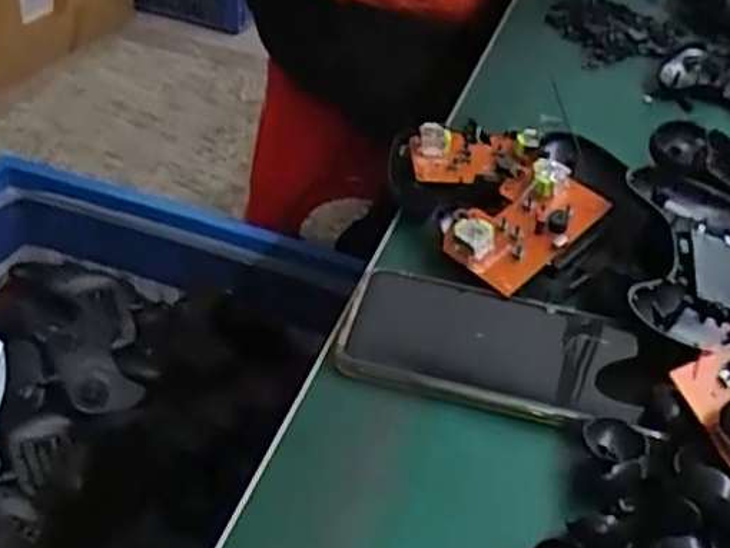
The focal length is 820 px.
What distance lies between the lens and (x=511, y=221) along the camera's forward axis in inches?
18.39

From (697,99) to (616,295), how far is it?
13.68 inches

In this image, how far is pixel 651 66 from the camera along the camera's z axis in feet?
2.52

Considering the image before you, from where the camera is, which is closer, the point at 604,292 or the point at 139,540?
the point at 604,292

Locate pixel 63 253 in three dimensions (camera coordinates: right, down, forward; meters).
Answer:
(-0.421, -0.028, 1.156)

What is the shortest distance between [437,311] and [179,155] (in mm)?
1740

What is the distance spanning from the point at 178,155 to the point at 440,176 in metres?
1.68

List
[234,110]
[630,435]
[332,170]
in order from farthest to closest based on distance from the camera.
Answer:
[234,110], [332,170], [630,435]

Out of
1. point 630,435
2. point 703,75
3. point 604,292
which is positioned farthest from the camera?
point 703,75

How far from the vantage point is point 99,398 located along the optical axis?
938 mm

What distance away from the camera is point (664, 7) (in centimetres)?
91.4

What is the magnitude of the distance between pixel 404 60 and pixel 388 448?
1.928 feet

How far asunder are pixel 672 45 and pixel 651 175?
0.35 m

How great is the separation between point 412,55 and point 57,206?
0.55 metres

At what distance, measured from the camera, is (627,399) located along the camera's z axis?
0.42m

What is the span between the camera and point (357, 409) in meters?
0.38

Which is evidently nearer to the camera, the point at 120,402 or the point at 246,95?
the point at 120,402

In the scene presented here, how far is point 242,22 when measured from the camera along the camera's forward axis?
249.5 cm

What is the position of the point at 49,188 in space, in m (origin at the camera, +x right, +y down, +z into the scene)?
(-0.414, -0.113, 1.083)

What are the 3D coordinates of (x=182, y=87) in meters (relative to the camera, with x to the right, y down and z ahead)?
(-0.521, -0.532, 2.349)

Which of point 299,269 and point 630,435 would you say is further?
point 299,269

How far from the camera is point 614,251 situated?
470mm

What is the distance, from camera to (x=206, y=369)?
3.334 feet
